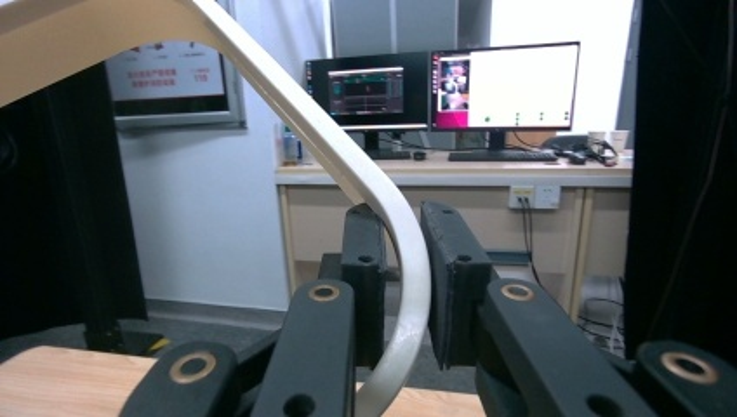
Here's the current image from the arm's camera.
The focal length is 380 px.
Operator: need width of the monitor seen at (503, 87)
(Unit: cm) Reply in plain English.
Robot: The real-world width of the monitor seen at (503, 87) is close to 34.5 cm.
